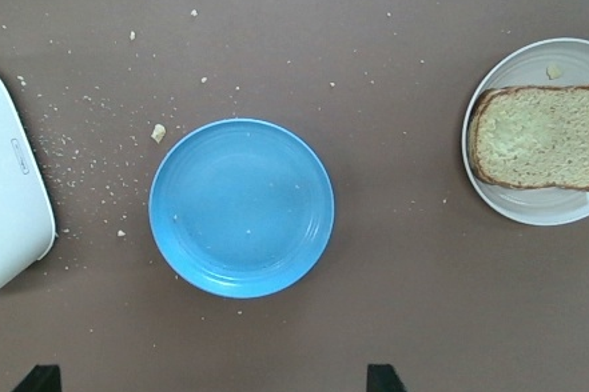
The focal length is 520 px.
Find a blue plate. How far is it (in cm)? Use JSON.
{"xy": [239, 195], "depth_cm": 56.8}
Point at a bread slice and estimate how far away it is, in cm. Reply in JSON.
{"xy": [533, 138], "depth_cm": 53.6}
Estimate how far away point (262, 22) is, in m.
0.539
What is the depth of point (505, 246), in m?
0.582
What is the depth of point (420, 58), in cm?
54.5
